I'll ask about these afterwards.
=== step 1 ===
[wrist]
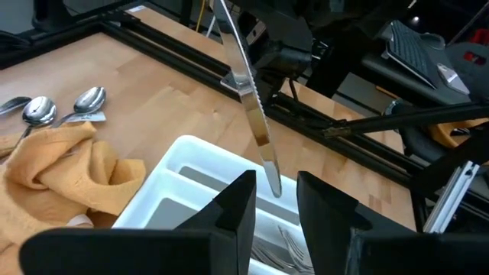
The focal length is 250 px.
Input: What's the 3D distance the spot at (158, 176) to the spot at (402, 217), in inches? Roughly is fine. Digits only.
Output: 16
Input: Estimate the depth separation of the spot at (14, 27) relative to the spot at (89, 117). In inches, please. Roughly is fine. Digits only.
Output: 53
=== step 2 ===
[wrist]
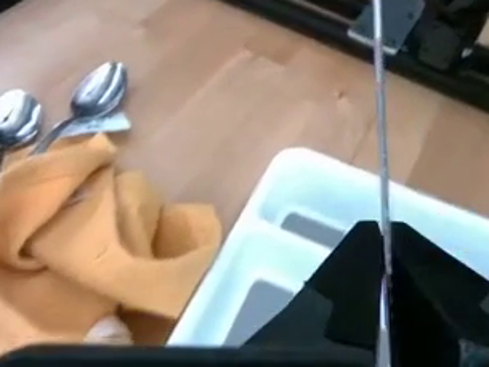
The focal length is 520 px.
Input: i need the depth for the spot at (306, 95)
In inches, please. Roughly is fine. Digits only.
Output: 18
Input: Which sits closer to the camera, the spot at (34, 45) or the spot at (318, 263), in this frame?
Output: spot at (318, 263)
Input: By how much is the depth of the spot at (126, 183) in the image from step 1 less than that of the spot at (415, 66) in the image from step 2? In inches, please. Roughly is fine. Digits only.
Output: 9
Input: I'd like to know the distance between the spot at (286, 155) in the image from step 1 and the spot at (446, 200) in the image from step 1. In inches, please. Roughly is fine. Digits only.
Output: 11
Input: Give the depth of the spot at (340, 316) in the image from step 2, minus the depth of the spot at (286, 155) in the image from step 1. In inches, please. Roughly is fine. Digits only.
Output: -15
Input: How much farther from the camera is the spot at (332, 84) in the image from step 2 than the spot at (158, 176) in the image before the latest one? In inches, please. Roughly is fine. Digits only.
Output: 7
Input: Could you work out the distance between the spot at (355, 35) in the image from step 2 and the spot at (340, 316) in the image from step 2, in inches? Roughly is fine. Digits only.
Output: 18
